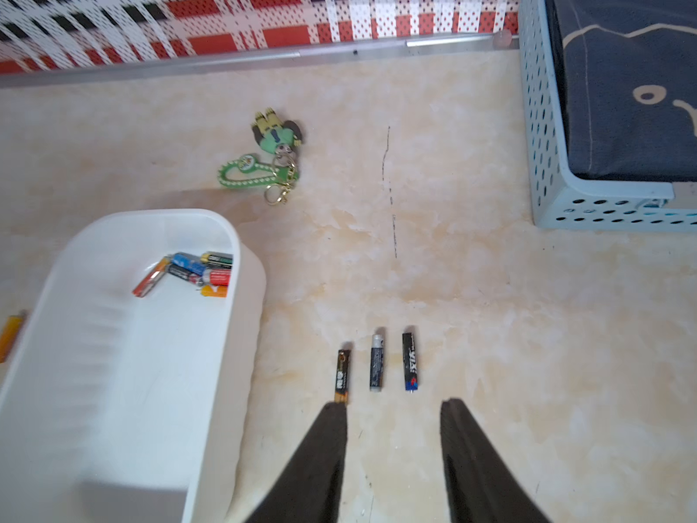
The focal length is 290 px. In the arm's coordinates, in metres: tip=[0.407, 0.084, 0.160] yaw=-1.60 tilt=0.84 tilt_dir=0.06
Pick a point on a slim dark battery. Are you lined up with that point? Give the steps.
Slim dark battery: pixel (408, 351)
Spot straight below the gripper: (410, 398)
Gap right in the picture ~ 0.000 m
Gap up in the picture ~ 0.033 m
Picture right, in the arm's axes = (cos(yaw), sin(yaw)) = (cos(-1.60), sin(-1.60)) = (-0.029, -1.000)
Picture up, in the arm's axes = (-sin(yaw), cos(yaw)) = (1.000, -0.029)
Move = gap right * picture right + gap up * picture up = 0.000 * (-0.029, -1.000) + 0.033 * (1.000, -0.029) = (0.033, -0.001) m
New position = tip + move = (0.407, 0.084) + (0.033, -0.001) = (0.440, 0.083) m
Length of the move = sqrt(0.033**2 + (-0.001)**2) = 0.033 m
Lined up (within 0.02 m)? 0.033 >= 0.02, so no
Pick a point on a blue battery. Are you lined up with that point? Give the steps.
Blue battery: pixel (185, 260)
Spot straight below the gripper: (410, 398)
Gap right in the picture ~ -0.220 m
Gap up in the picture ~ 0.114 m
Picture right, in the arm's axes = (cos(yaw), sin(yaw)) = (cos(-1.60), sin(-1.60)) = (-0.029, -1.000)
Picture up, in the arm's axes = (-sin(yaw), cos(yaw)) = (1.000, -0.029)
Move = gap right * picture right + gap up * picture up = -0.220 * (-0.029, -1.000) + 0.114 * (1.000, -0.029) = (0.120, 0.217) m
New position = tip + move = (0.407, 0.084) + (0.120, 0.217) = (0.527, 0.301) m
Length of the move = sqrt(0.120**2 + 0.217**2) = 0.248 m
Lined up (within 0.02 m)? 0.248 >= 0.02, so no
